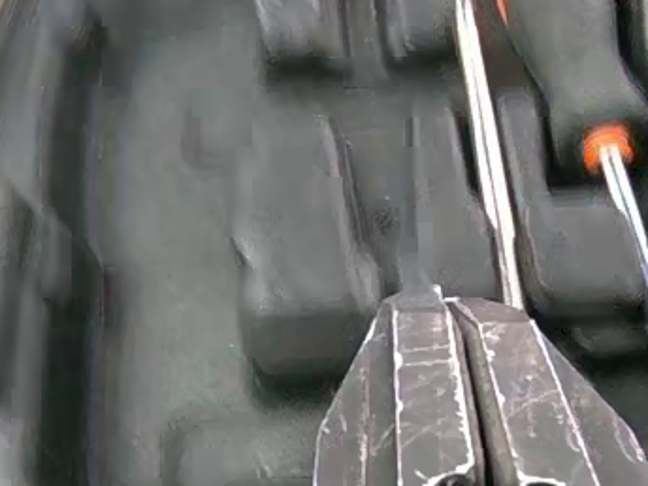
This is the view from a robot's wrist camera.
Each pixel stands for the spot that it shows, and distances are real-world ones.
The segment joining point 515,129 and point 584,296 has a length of 1.5 inches.
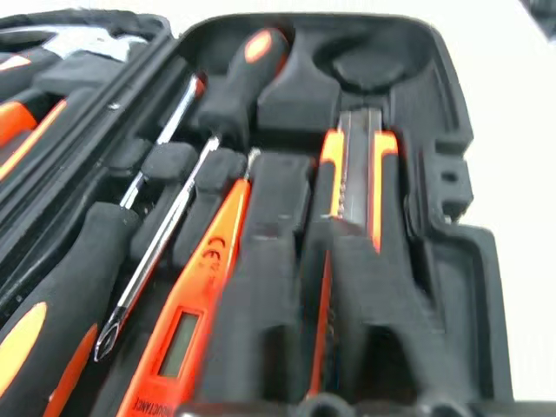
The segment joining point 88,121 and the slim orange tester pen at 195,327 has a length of 4.1 inches.
